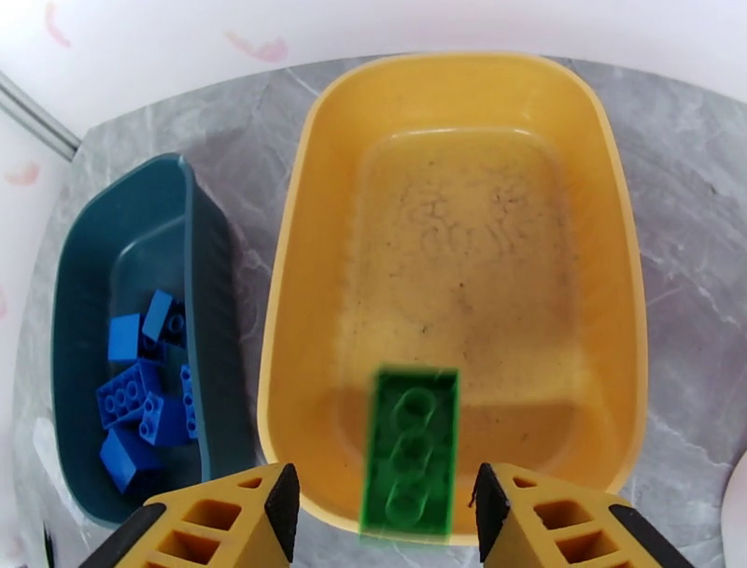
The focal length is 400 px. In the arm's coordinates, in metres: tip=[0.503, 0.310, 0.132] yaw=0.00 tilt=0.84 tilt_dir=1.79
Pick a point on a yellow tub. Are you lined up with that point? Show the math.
Yellow tub: pixel (458, 234)
Going straight down, the gripper lands at: (438, 448)
Offset right in the image ≈ 0.016 m
Offset up in the image ≈ 0.120 m
Image right, in the arm's axes = (cos(yaw), sin(yaw)) = (cos(0.00), sin(0.00)) = (1.000, 0.000)
Image up, in the arm's axes = (-sin(yaw), cos(yaw)) = (0.000, 1.000)
Move = offset right * image right + offset up * image up = 0.016 * (1.000, 0.000) + 0.120 * (0.000, 1.000) = (0.016, 0.120) m
Goal = tip + move = (0.503, 0.310) + (0.016, 0.120) = (0.519, 0.430) m
Distance to move = sqrt(0.016^2 + 0.120^2) = 0.121 m
Lined up (within 0.02 m)? 0.121 >= 0.02, so no
